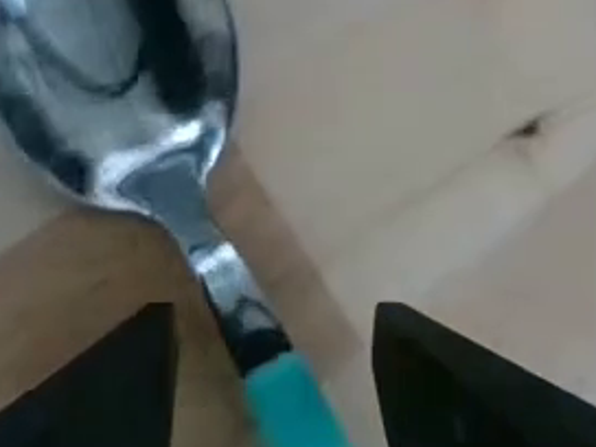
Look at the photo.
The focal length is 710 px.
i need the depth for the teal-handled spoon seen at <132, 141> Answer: About 10.2 cm
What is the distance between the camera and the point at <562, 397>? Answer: About 7.7 cm
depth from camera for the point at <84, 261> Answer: About 10.7 cm
